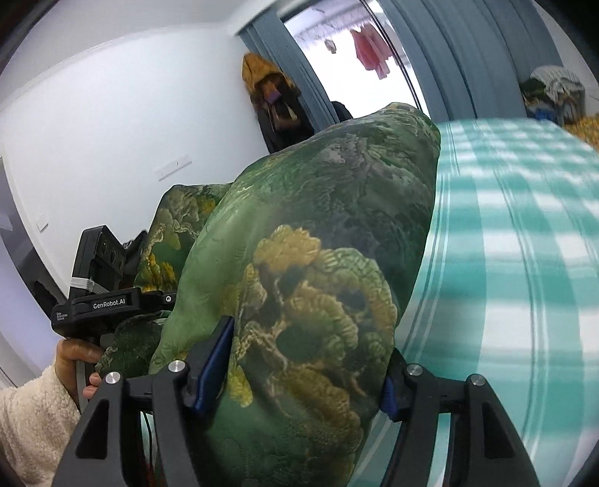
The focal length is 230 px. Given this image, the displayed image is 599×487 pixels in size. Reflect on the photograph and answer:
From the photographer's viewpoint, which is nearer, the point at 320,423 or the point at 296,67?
the point at 320,423

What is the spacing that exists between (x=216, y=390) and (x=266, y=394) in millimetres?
22

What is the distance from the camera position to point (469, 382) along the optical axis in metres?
0.060

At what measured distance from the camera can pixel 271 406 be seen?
6.8 cm

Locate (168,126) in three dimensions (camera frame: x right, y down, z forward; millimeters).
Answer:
(-820, -750, 1134)

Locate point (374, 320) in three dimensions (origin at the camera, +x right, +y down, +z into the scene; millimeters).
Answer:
(28, 28, 78)

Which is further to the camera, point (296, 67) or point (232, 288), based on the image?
point (296, 67)

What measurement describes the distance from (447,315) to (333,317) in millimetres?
222

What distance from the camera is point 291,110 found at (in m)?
1.564

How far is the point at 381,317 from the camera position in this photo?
7.9 centimetres

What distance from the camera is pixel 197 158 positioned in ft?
4.361

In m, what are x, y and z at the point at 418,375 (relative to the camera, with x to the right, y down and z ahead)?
(0.047, 0.051, 0.070)

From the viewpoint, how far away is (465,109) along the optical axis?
3.651ft

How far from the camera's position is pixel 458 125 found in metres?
0.854

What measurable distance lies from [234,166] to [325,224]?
1626 mm

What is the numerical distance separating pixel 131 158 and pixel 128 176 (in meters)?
0.109

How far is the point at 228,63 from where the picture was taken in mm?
1314

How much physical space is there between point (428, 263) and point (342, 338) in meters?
0.298

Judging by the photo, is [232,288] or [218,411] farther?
[232,288]

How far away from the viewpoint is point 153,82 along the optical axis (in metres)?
0.970

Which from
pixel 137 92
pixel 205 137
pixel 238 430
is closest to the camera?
pixel 238 430

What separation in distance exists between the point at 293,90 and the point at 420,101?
3.231 feet

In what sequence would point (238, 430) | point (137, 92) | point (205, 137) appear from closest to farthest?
point (238, 430)
point (137, 92)
point (205, 137)
